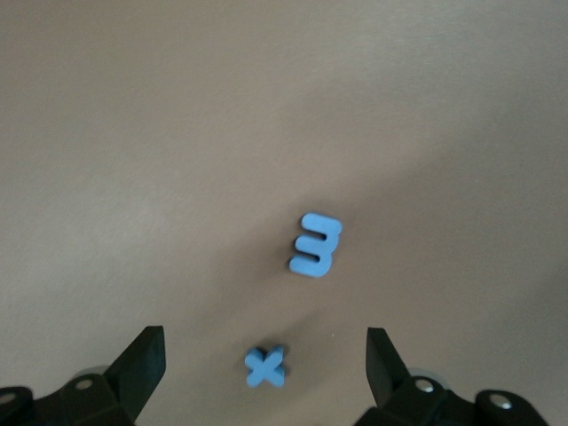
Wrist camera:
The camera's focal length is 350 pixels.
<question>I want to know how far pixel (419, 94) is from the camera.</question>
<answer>199 millimeters</answer>
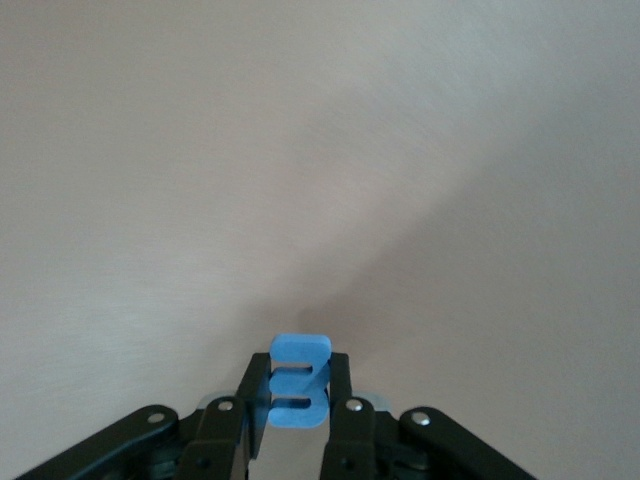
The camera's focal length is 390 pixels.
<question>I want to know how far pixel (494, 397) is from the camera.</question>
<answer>185 millimeters</answer>
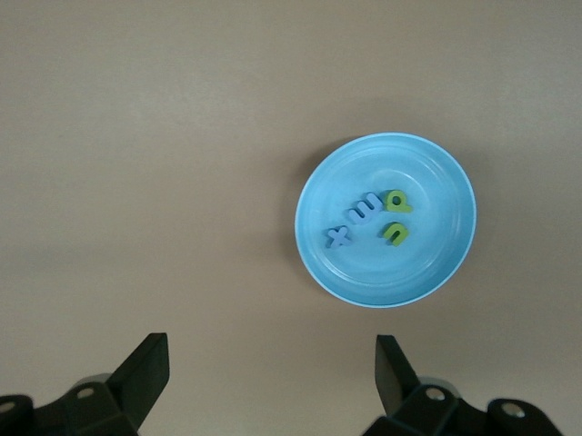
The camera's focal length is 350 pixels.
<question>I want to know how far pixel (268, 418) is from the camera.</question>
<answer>482 millimeters</answer>
